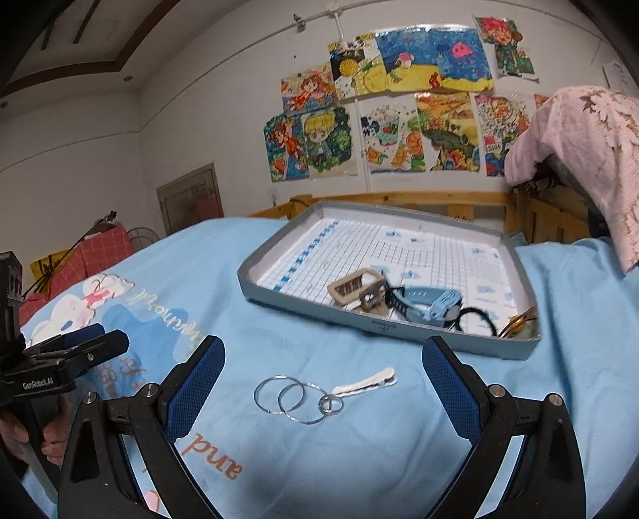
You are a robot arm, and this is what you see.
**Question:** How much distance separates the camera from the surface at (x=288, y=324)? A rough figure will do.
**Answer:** 11 inches.

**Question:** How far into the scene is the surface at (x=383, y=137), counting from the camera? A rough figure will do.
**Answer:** 38 inches.

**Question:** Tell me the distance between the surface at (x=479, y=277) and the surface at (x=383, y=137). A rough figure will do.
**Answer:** 36 inches.

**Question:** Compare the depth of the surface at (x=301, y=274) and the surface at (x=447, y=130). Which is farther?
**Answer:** The surface at (x=447, y=130).

